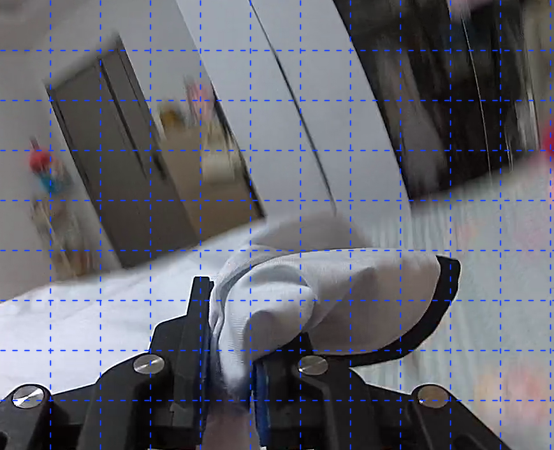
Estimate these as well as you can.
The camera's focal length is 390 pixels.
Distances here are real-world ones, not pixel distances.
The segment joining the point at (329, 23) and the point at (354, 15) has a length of 0.15m.
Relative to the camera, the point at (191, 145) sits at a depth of 2.27m.
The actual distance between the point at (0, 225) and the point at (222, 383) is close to 2.89m.
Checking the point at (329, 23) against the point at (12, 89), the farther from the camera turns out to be the point at (12, 89).
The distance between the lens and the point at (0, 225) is 2.26m.
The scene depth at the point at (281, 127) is 2.05m.
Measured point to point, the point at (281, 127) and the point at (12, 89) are 2.33m apart.
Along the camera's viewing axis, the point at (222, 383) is 0.09m out.
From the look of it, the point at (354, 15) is 1.79m from the camera.
